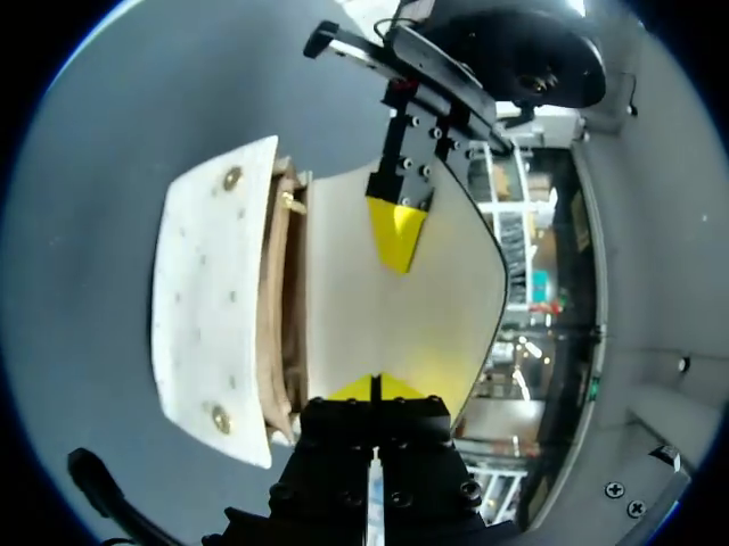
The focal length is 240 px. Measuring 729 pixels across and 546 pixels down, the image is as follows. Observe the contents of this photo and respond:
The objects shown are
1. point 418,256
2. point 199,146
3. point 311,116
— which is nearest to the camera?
point 418,256

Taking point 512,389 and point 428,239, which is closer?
point 428,239

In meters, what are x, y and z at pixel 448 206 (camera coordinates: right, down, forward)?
(0.035, -0.035, 0.105)

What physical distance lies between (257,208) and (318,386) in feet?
0.398

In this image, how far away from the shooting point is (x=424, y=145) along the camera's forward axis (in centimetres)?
10.0

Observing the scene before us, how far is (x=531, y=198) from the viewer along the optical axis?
2.590 metres

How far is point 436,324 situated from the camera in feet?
0.361

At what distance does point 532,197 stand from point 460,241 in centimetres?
342.8

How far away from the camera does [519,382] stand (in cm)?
348.6

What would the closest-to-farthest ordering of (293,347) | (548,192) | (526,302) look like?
(293,347) → (526,302) → (548,192)

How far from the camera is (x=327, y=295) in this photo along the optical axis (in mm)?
158

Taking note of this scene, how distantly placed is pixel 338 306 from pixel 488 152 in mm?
3421

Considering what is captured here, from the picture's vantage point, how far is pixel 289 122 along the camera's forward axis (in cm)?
29.4

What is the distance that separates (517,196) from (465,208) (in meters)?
3.175

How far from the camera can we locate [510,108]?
6.559 ft

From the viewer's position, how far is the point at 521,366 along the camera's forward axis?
352.9cm

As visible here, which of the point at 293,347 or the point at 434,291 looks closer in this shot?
the point at 434,291

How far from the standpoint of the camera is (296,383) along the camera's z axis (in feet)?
0.492

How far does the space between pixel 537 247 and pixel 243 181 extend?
3.914 meters

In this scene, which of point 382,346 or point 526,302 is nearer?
point 382,346

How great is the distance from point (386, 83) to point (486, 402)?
16.799ft

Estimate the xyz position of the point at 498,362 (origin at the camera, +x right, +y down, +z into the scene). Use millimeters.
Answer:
(2331, 1490, 3925)

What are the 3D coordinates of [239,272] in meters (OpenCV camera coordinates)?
(-0.073, -0.006, 0.117)
